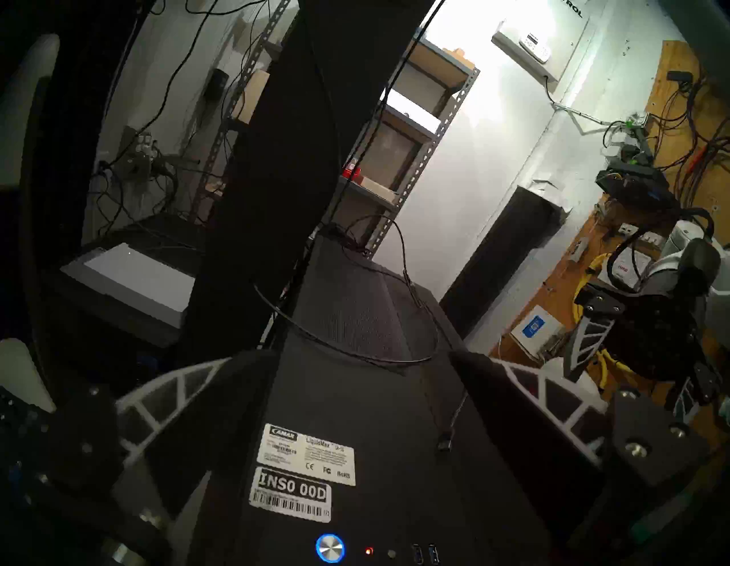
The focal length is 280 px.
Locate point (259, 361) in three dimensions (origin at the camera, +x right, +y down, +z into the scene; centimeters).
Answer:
(-3.9, 3.0, 10.1)

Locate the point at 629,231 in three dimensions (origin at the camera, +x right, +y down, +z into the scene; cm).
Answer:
(108.5, -20.2, 95.2)

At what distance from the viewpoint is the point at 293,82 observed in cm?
32.9

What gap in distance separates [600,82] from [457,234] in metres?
1.400

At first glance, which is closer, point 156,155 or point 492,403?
point 492,403

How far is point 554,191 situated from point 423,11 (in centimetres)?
148.6

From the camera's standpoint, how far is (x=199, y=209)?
1.457 meters

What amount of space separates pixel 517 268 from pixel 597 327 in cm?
163.2

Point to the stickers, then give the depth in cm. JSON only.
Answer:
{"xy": [306, 454], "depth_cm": 18.1}

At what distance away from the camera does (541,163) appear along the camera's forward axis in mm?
1565

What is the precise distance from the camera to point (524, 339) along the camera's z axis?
1.280m

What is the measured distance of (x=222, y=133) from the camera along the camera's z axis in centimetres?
118.4

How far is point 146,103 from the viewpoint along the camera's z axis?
0.908 metres

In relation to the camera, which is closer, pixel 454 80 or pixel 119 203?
pixel 119 203

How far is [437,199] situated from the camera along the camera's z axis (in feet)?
5.470

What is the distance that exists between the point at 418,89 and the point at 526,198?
0.852m

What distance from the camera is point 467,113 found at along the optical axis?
1486 millimetres

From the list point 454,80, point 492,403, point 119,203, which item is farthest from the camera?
point 454,80

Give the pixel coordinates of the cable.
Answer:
[406,277]
